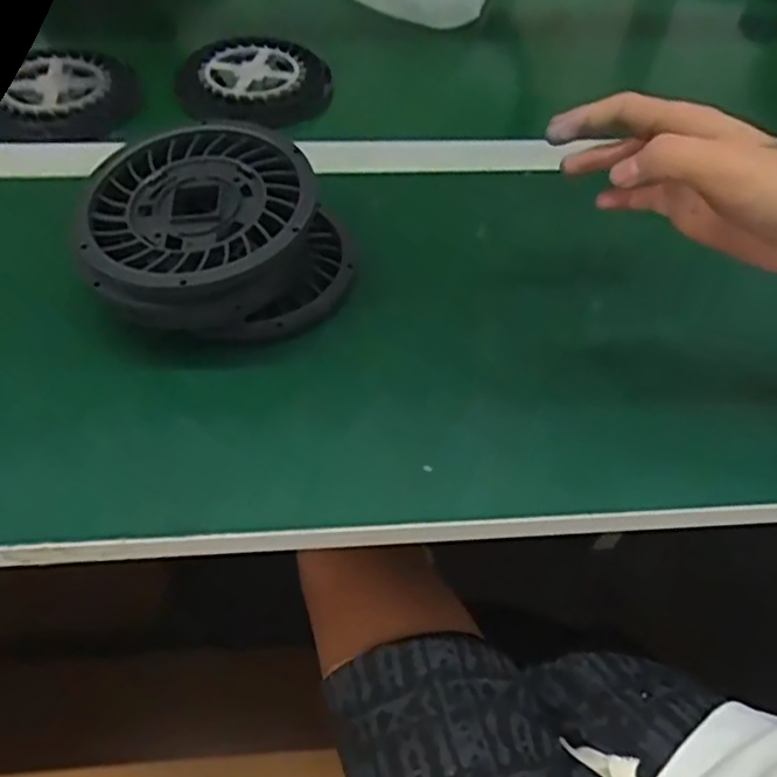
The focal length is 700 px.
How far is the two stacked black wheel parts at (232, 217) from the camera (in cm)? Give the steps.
Endpoints: (76, 247), (352, 247)
Physical span: about 16.5 cm
Apparent span = 352 - 76 = 276 px
Depth = focal length * physical span / apparent span = 700 * 16.5 / 276 = 41.8 cm
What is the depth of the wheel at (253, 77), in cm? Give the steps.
Endpoints: (175, 74), (332, 91)
Physical span: about 13.8 cm
Apparent span = sqrt((332 - 175)^2 + (91 - 74)^2) = 158 px
Depth = focal length * physical span / apparent span = 700 * 13.8 / 158 = 61.1 cm
